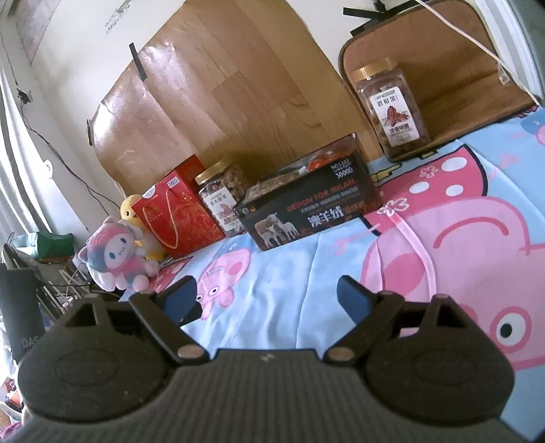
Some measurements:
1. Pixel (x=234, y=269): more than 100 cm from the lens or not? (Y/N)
N
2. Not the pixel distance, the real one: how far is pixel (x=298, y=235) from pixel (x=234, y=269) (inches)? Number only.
4.9
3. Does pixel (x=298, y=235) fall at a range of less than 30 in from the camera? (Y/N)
Y
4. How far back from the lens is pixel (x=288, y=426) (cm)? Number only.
3.4
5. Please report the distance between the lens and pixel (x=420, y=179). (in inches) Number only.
11.8
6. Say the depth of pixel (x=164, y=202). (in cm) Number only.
57.9
